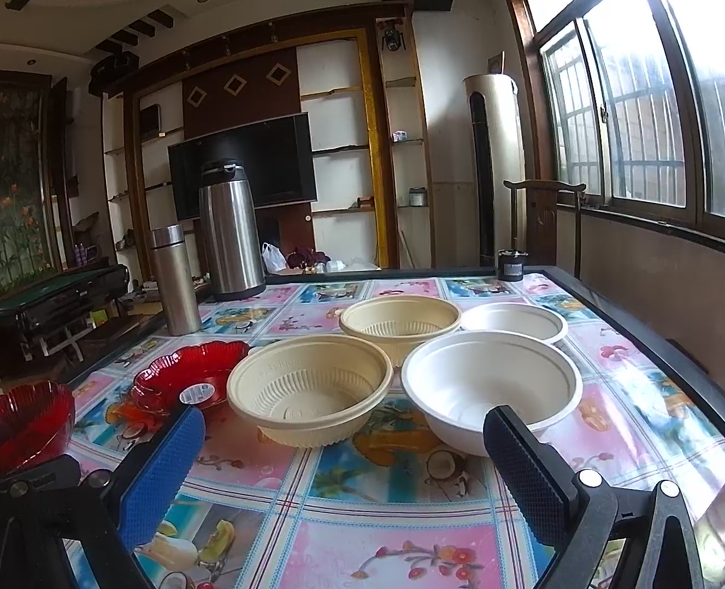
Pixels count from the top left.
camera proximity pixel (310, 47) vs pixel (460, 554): pixel (460, 554)
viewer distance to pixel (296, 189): 2.42 meters
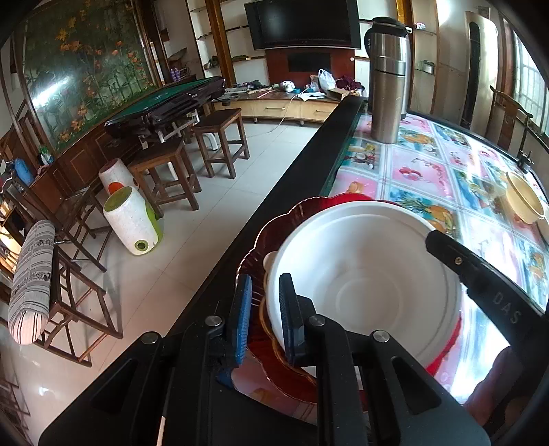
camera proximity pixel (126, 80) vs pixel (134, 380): pixel (134, 380)
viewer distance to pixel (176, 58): 2.30 meters
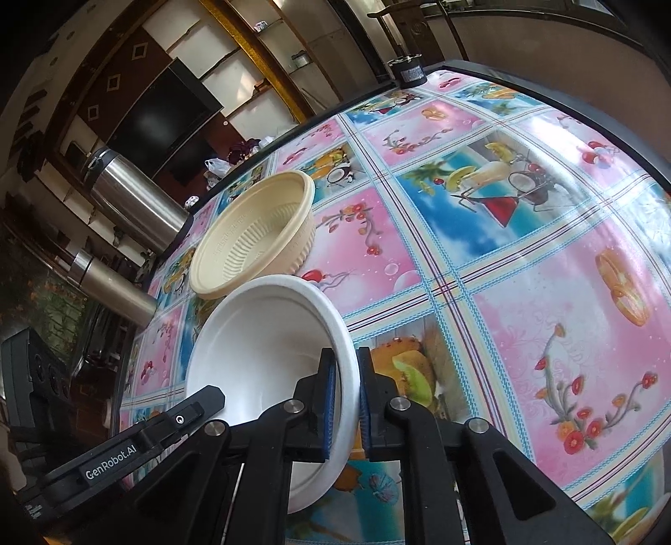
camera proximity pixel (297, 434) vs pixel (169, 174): pixel (297, 434)
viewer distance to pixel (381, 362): 0.14 meters
